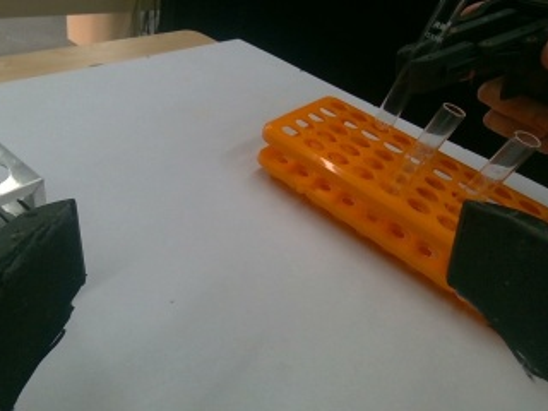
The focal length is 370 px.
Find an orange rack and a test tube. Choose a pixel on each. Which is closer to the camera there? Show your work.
Orange rack: pixel (336, 158), depth ≈ 29.9 cm
Test tube: pixel (449, 115), depth ≈ 22.7 cm
Comparison: 22.7 < 29.9
Answer: test tube
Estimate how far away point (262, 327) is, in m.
0.220
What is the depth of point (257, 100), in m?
0.450
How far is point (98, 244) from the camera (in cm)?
24.0
